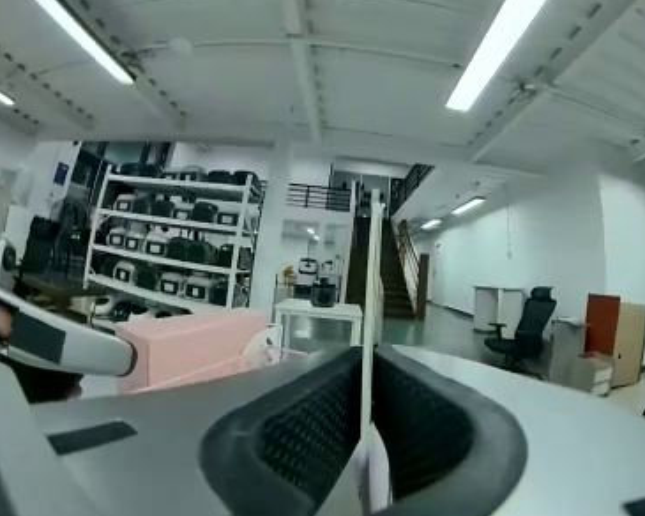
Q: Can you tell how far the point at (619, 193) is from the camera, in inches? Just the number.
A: 73.4
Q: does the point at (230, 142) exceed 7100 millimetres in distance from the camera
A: no
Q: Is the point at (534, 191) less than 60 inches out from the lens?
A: no
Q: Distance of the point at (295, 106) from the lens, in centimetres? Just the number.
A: 275.1
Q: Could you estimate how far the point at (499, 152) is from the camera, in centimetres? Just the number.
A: 290.3
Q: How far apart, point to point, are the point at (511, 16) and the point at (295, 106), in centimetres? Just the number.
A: 239.3
